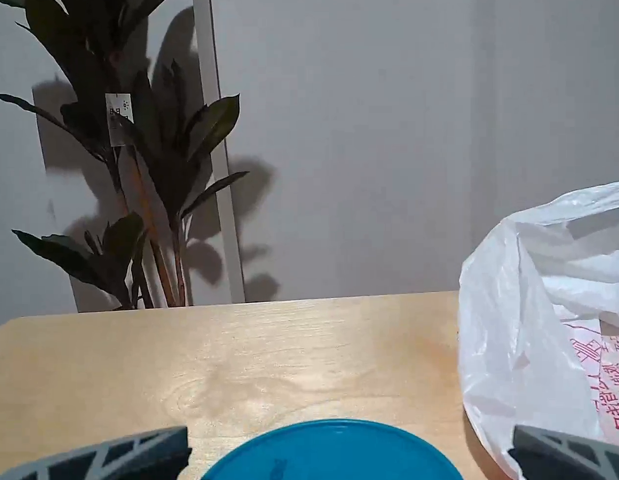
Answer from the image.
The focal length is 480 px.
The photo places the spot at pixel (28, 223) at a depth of 164 cm.
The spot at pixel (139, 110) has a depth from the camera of 125 cm.
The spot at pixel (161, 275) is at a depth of 135 cm.
